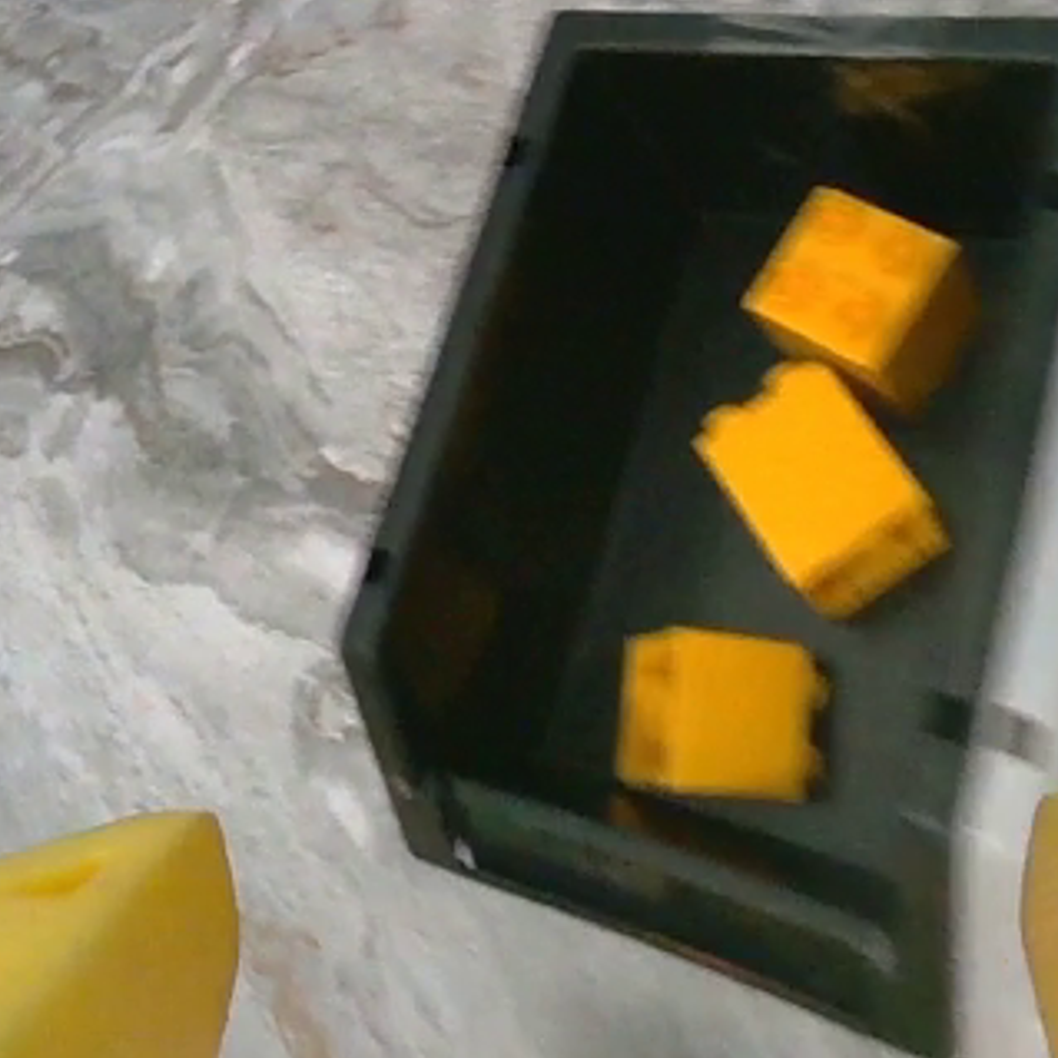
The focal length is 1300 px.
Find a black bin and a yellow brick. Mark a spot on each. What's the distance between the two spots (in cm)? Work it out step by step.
Black bin: at (555, 522), depth: about 29.3 cm
Yellow brick: at (804, 465), depth: about 26.6 cm
Offset in the image plane: about 5.4 cm
Depth offset = 29.3 - 26.6 = 2.7 cm
Distance = sqrt(offset in the image plane^2 + depth offset^2) = sqrt(5.4^2 + 2.7^2) = 6.0 cm
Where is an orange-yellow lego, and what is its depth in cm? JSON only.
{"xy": [718, 704], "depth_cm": 26.4}
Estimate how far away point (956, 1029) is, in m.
0.216
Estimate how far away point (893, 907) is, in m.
0.210
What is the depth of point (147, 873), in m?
0.079
